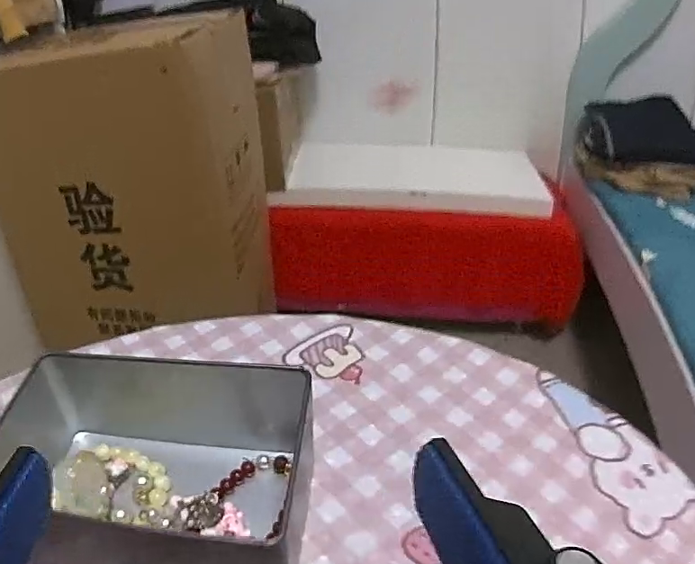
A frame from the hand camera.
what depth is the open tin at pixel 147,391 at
27.7 cm.

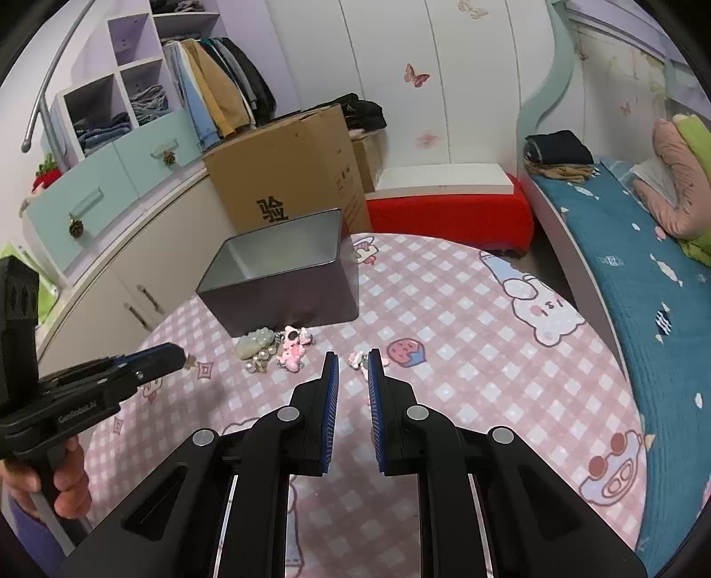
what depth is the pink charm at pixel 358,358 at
21.4 cm.

